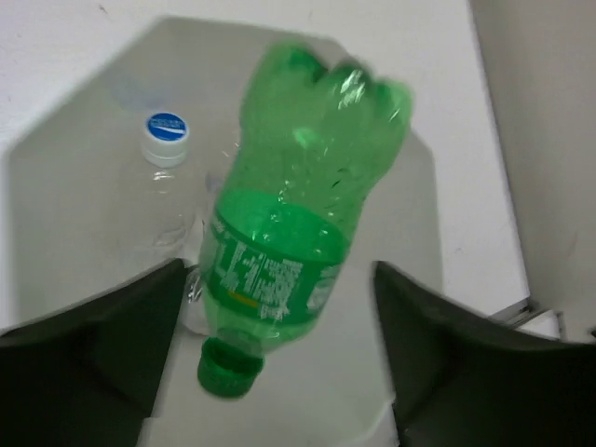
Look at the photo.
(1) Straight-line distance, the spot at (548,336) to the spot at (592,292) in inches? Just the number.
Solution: 4.7
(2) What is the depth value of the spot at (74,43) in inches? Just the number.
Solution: 15.2
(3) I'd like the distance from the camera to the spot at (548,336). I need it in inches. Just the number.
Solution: 27.7
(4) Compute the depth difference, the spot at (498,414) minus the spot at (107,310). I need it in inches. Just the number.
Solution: -1.1
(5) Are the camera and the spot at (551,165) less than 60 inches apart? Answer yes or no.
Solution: yes
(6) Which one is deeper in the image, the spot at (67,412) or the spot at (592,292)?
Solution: spot at (592,292)
